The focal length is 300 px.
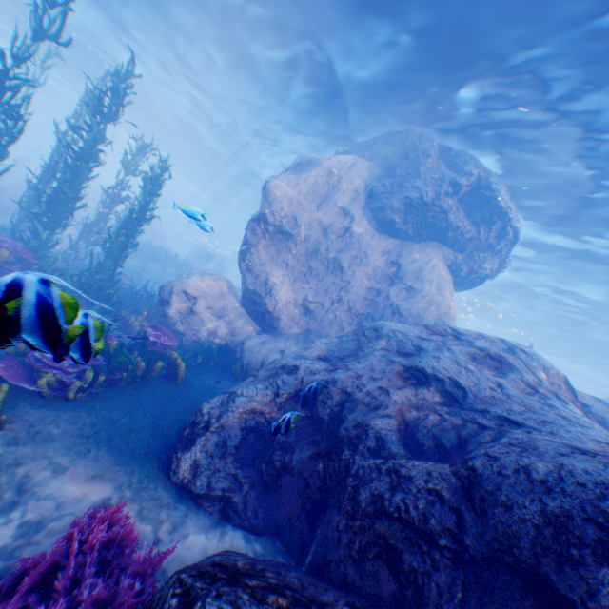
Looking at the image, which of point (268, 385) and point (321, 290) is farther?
point (321, 290)

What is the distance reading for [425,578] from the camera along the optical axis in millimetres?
2953

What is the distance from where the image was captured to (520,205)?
46.7 feet

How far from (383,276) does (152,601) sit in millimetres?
11141

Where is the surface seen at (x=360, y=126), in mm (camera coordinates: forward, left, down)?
(14711, -2689, -8620)

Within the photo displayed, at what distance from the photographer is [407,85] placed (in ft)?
36.4

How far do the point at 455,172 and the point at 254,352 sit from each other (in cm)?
1077

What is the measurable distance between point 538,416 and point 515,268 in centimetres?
1982

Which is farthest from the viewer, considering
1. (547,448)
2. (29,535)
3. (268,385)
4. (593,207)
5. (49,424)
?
(593,207)

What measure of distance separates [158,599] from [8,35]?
45.7 meters

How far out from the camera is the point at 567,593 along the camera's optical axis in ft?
8.11

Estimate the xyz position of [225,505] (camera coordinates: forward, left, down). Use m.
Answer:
(4.23, 1.10, 2.79)

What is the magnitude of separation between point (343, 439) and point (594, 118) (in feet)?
38.5

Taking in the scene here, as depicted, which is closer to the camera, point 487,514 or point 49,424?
point 487,514

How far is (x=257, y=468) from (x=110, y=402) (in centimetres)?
281

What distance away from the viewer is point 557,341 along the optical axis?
3166cm

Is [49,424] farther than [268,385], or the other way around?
[268,385]

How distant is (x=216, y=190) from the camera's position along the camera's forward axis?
47469 millimetres

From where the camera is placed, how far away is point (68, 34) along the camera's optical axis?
70.3 ft

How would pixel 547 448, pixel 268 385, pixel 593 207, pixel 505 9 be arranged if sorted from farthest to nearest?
pixel 593 207, pixel 505 9, pixel 268 385, pixel 547 448

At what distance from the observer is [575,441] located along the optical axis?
3.91m

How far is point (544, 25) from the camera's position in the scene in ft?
24.5

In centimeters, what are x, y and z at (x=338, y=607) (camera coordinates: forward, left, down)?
(271, -30, 270)
